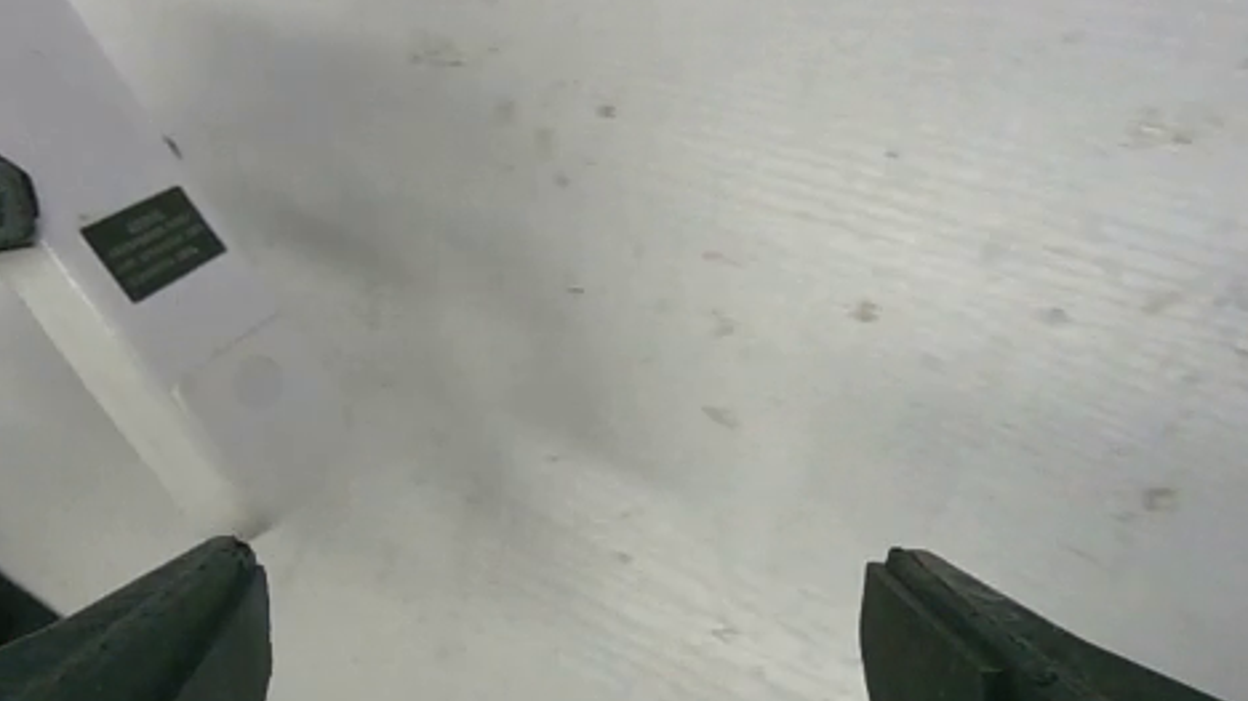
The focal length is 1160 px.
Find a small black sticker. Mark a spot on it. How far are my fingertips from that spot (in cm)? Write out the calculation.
Where the fingertips would meet: at (562, 561), depth ≈ 14.9 cm
Small black sticker: at (150, 241), depth ≈ 23.3 cm
Forward = object depth - fingertip depth = 23.3 - 14.9 = 8.4 cm
Right of the fingertips ≈ -8.5 cm
Down from the fingertips ≈ -5.4 cm
Total distance = √(forward² + right² + down²) = √(8.4² + (-8.5)² + (-5.4)²) = 13.1 cm
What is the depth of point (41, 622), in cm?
41.7
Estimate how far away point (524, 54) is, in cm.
33.8
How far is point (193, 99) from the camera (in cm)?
40.1
